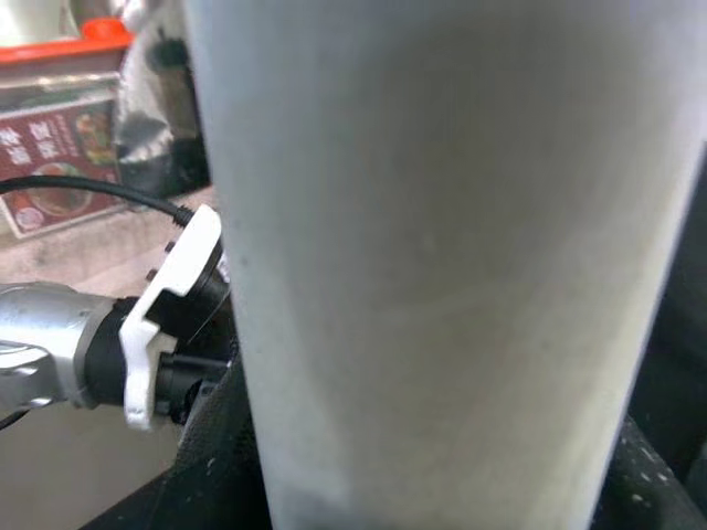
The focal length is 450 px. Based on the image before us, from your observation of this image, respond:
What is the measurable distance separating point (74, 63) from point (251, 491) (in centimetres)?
84.3

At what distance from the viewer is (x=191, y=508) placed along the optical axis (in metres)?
0.062

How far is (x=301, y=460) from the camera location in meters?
0.064

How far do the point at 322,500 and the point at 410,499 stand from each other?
0.013m

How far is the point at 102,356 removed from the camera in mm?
229

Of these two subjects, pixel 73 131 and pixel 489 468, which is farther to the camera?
pixel 73 131

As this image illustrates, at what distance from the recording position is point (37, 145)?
69.7 cm

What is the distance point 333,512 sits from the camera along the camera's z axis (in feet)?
0.213

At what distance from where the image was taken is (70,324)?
0.763ft

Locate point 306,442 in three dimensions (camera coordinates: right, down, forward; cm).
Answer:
(-0.7, 2.6, 6.3)

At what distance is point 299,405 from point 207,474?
1.9cm

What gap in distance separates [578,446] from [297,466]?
40mm

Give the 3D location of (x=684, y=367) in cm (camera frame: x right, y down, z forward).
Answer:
(19.7, 6.6, 26.9)

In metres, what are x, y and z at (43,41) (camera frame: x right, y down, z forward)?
(-0.525, -0.362, 0.749)

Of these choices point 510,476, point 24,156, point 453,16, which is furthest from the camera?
point 24,156

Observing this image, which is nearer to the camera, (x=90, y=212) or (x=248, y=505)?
(x=248, y=505)

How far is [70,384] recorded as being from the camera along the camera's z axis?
0.763ft

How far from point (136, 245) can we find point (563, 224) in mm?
845

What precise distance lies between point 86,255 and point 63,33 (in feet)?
1.268

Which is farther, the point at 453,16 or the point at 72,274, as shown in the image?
the point at 72,274

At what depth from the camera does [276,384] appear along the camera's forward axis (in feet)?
0.203

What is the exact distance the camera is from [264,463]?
6.8 centimetres

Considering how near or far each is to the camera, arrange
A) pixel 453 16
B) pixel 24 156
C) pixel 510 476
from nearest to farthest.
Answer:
pixel 453 16, pixel 510 476, pixel 24 156
